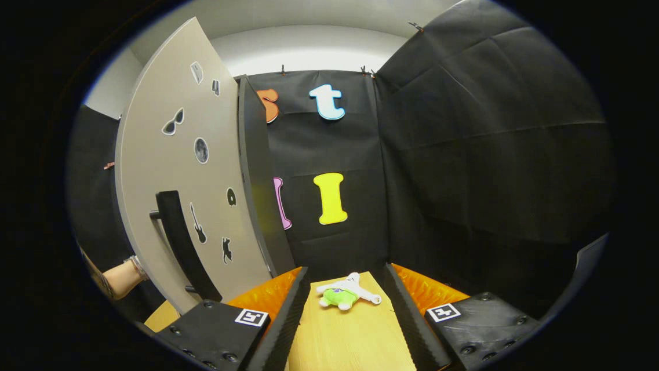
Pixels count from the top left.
Question: At what distance from the camera does the point at <325, 255> appear? Report lengths in mm.
Answer: 932

Question: Estimate the distance between the camera and the point at <290, 119>. Report lengths in mm.
Answer: 905

Question: Measure the straight-line distance from the point at <181, 162> to the point at <290, 119>. Report lengths in mm.
Answer: 803

Question: Depth reading at the point at <347, 288>? Report lengths in mm.
Answer: 558

Question: The point at <256, 117> from the point at <388, 157>, distance? Report lengths in mm.
Answer: 731

Question: Depth order question: does the point at <388, 157> come after the point at <476, 124> going away from the camera? Yes or no?
Answer: yes

